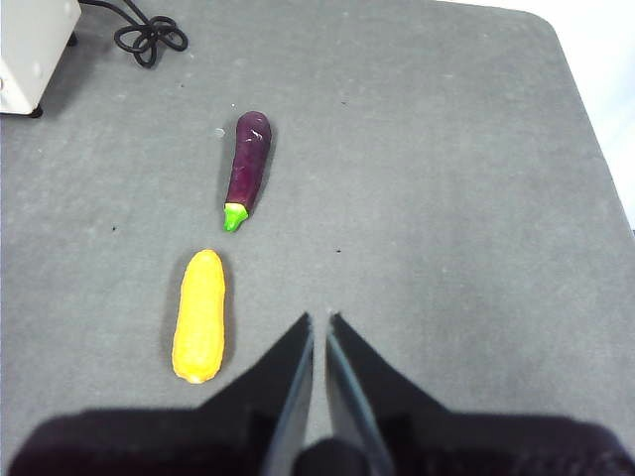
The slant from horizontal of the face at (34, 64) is 90 degrees.
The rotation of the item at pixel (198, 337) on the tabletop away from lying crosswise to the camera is 88 degrees.
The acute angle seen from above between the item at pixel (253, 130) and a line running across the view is 88 degrees.
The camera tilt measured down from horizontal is 59 degrees.
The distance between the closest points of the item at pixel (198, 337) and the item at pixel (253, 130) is 4.5 centimetres.
